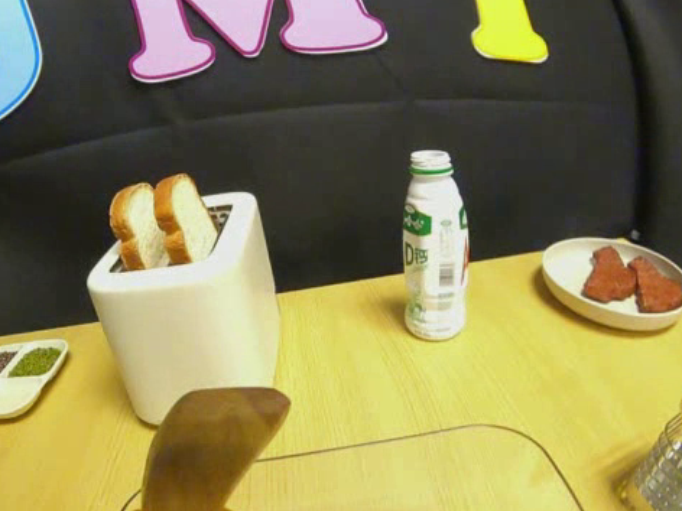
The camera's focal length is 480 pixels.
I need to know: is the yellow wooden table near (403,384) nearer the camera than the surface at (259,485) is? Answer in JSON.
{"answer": false}
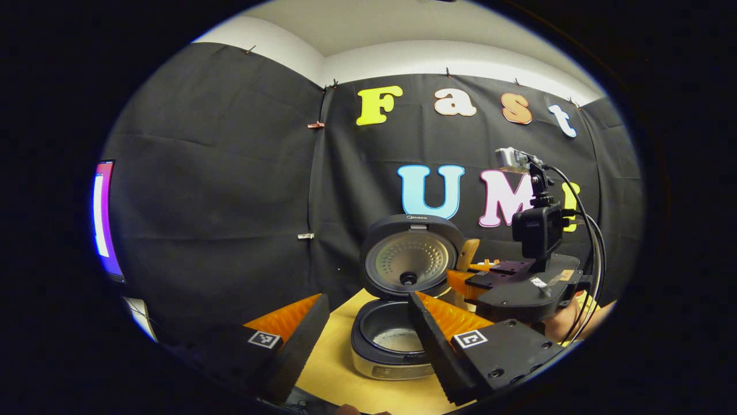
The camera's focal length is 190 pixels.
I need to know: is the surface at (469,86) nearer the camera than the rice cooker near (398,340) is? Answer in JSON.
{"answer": false}
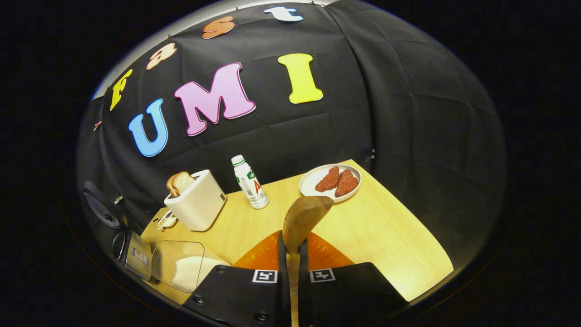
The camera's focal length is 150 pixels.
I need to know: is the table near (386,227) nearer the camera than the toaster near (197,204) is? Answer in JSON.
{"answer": true}
